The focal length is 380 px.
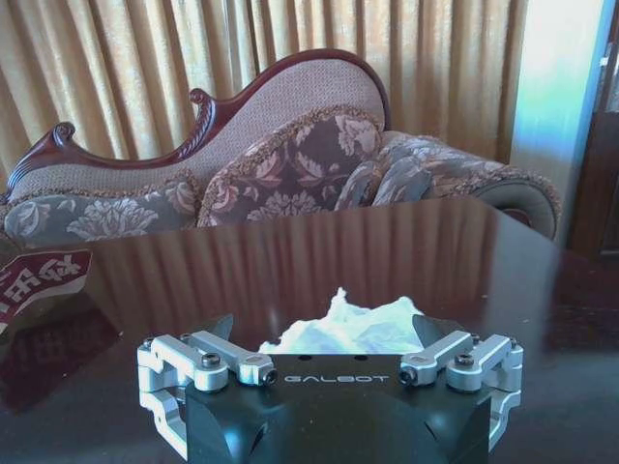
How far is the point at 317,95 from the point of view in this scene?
1536 mm

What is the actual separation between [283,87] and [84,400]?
1.479 meters

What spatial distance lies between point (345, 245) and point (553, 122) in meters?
1.665

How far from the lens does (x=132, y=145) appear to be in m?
2.088

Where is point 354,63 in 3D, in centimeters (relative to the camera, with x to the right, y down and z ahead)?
(20.3, -71.4, 157.3)

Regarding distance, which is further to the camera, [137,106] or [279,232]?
[137,106]

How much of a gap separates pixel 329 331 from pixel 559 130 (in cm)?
181.4

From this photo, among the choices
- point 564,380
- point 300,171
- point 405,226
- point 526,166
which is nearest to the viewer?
point 564,380

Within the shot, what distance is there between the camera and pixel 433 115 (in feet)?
7.365

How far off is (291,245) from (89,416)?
0.273 metres

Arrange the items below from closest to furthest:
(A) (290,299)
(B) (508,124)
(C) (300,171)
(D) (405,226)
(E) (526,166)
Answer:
(A) (290,299) < (D) (405,226) < (C) (300,171) < (E) (526,166) < (B) (508,124)

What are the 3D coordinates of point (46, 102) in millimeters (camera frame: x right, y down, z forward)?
(-1352, -686, 1957)

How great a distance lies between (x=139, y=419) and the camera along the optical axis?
242 millimetres

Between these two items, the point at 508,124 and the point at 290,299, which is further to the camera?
the point at 508,124

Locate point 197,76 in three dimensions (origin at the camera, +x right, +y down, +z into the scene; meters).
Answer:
(-0.565, -0.825, 1.971)

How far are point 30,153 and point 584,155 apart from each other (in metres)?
2.251

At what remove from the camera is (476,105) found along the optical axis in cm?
226.5

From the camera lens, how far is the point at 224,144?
1.590 meters

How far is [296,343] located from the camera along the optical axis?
9.52 inches

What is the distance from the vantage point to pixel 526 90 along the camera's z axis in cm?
181.3

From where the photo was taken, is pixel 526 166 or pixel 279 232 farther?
pixel 526 166

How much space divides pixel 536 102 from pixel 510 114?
56.1 cm

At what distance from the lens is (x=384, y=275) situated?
38.6 centimetres
